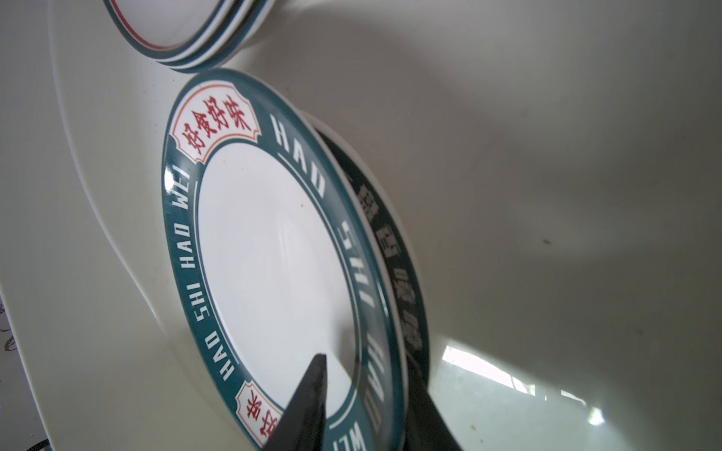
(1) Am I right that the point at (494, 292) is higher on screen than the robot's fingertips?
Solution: yes
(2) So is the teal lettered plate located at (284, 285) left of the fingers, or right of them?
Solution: left
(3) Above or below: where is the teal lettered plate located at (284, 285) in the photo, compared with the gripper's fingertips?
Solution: above
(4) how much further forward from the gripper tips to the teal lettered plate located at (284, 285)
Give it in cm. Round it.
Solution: 4
